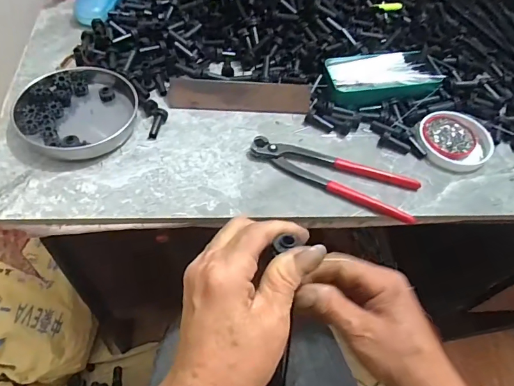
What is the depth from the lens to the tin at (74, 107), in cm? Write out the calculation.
Edge pixels: (10, 113), (137, 113)
Physical size across the line of sight ~ 15.3 cm
Size in pixels = 137 - 10 = 127 px
Focal length ~ 400 px
Distance from the camera = focal length * physical size / size in pixels = 400 * 15.3 / 127 = 48.2 cm
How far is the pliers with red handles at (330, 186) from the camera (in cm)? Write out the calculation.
Edge pixels: (255, 136), (416, 190)
Physical size across the line of sight ~ 19.7 cm
Size in pixels = sqrt((416 - 255)**2 + (190 - 136)**2) = 170 px
Distance from the camera = focal length * physical size / size in pixels = 400 * 19.7 / 170 = 46.4 cm
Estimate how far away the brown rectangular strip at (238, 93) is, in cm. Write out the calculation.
Edge pixels: (167, 92), (310, 98)
Physical size across the line of sight ~ 18.4 cm
Size in pixels = sqrt((310 - 167)**2 + (98 - 92)**2) = 143 px
Distance from the camera = focal length * physical size / size in pixels = 400 * 18.4 / 143 = 51.5 cm
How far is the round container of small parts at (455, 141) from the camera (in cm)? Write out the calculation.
Edge pixels: (419, 141), (493, 141)
Physical size across the line of sight ~ 9.3 cm
Size in pixels = 493 - 419 = 74 px
Distance from the camera = focal length * physical size / size in pixels = 400 * 9.3 / 74 = 50.3 cm
